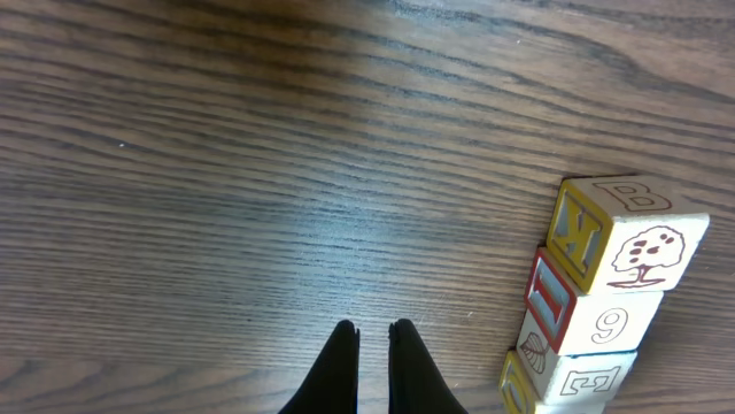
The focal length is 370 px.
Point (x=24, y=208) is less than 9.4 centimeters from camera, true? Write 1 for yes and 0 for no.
0

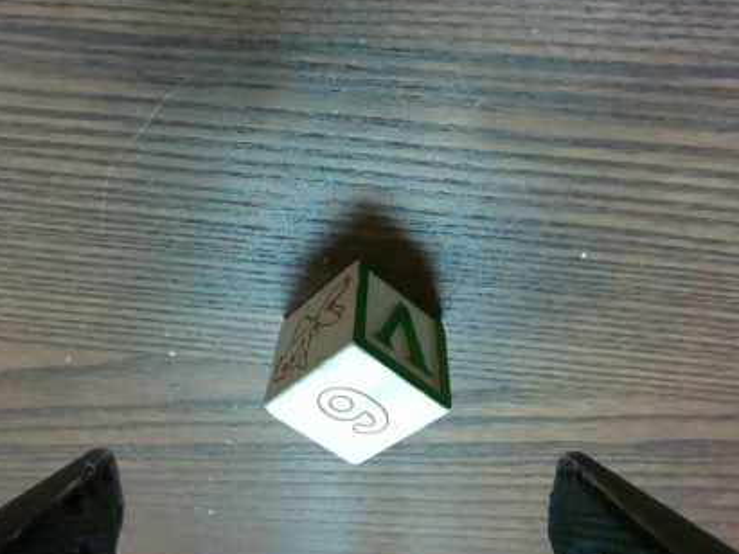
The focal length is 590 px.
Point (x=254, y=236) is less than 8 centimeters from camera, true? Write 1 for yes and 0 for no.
0

